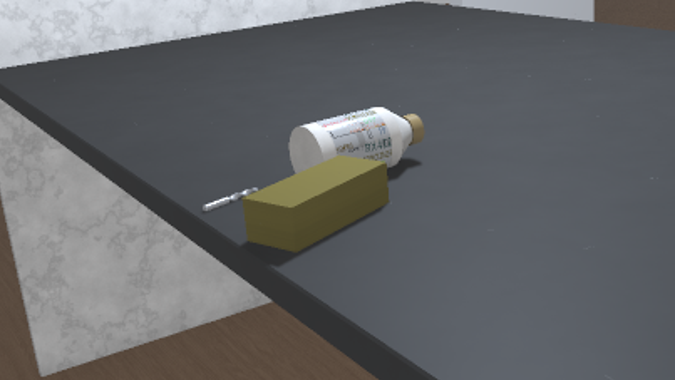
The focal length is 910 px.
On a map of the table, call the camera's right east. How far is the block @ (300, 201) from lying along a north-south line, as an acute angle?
40 degrees
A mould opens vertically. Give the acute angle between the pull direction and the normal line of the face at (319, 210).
90 degrees
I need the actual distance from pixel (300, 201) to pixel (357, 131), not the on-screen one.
155 millimetres
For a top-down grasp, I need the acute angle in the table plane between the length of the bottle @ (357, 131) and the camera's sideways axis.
34 degrees
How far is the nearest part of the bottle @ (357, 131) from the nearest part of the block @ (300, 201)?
6 millimetres
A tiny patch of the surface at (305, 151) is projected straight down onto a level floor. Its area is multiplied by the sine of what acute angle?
0 degrees
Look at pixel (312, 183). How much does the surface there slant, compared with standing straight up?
90 degrees
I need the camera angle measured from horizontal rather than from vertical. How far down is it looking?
19 degrees
